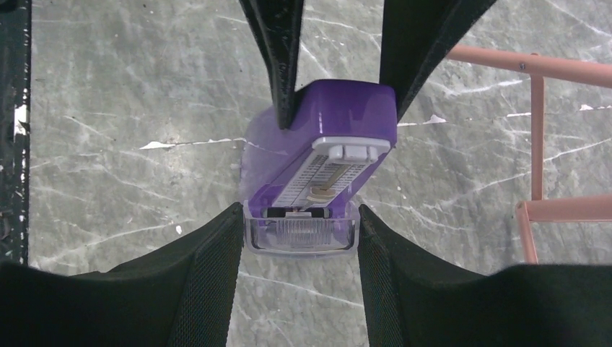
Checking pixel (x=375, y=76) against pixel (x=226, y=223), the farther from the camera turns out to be pixel (x=375, y=76).
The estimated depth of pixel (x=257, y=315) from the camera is 298 mm.
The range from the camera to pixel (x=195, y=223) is 305 mm.
